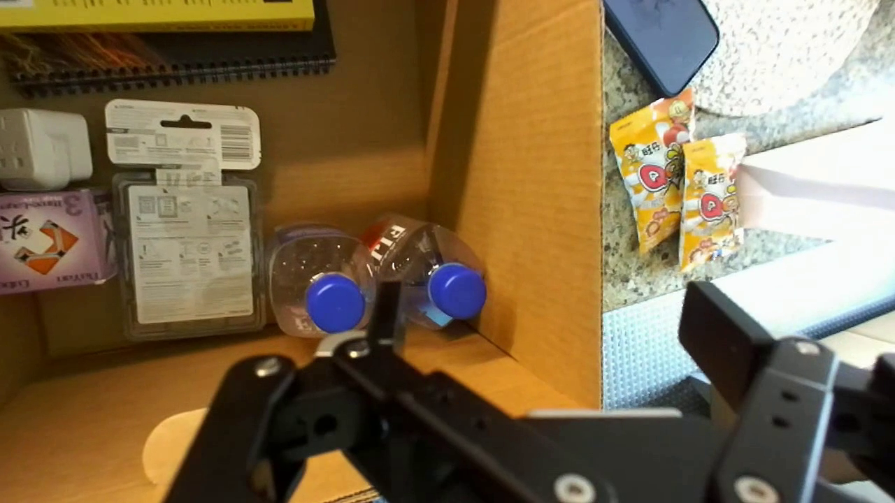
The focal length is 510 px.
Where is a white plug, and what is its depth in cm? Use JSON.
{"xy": [42, 147], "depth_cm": 31.6}
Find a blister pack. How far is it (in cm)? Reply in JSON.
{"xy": [192, 245], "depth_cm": 38.7}
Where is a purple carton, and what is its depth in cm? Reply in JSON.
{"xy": [52, 240], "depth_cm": 32.1}
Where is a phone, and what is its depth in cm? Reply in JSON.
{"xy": [664, 42], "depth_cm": 38.7}
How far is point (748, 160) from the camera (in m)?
0.442
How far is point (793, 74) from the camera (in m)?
0.457
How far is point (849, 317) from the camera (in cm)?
203.9
